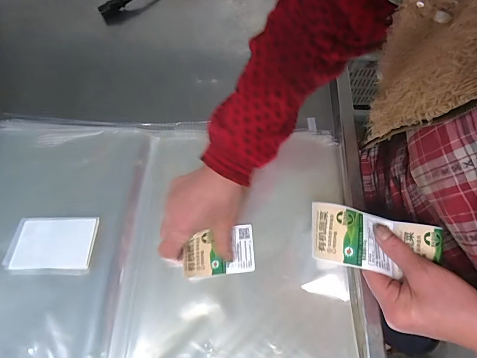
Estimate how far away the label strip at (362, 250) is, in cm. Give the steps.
Opposite edges: (311, 228), (441, 258)
True size ~ 13.8 cm
Apparent size = sqrt((441 - 311)**2 + (258 - 228)**2) = 133 px
Focal length ~ 310 px
Distance from the camera = focal length * true size / apparent size = 310 * 13.8 / 133 = 32.2 cm
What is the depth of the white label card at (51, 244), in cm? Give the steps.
Opposite edges: (9, 245), (94, 244)
True size ~ 10.2 cm
Apparent size = sqrt((94 - 9)**2 + (245 - 244)**2) = 85 px
Distance from the camera = focal length * true size / apparent size = 310 * 10.2 / 85 = 37.2 cm
